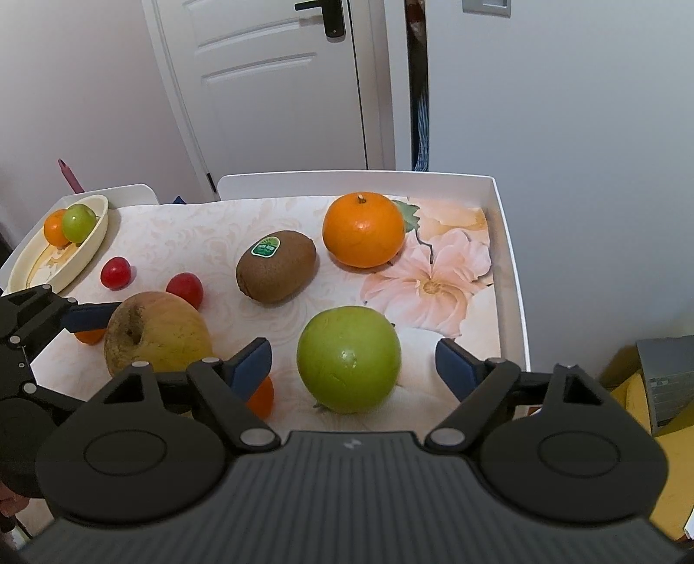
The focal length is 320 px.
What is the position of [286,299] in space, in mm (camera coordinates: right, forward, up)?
(-47, 233, -24)

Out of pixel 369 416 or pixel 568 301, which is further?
pixel 568 301

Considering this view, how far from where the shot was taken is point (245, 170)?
53.49 inches

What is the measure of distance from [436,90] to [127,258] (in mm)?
366

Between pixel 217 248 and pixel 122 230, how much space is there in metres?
0.176

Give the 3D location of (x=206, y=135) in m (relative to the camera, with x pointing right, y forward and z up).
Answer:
(-0.638, 1.242, 0.578)

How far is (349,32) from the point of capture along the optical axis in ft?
2.815

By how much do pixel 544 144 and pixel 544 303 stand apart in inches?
11.28

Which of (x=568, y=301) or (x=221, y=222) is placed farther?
(x=568, y=301)

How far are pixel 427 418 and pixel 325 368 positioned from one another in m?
0.065

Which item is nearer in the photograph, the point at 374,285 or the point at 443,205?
the point at 374,285

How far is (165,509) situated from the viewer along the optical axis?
0.033m

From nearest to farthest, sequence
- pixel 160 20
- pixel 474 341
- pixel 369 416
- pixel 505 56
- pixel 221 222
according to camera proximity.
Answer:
pixel 369 416, pixel 474 341, pixel 505 56, pixel 221 222, pixel 160 20

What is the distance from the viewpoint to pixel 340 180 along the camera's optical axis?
0.285 m

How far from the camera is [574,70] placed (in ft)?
0.707

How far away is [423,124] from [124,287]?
345 mm

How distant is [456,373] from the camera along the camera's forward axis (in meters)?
0.114

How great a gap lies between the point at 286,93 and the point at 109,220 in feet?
3.011

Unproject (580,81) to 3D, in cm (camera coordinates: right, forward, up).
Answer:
(22.9, 22.2, 18.5)

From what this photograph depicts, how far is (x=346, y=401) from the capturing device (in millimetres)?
145

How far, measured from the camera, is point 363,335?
0.148 metres

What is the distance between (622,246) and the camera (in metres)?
0.345

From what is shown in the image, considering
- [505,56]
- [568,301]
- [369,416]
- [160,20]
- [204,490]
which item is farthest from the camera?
[160,20]
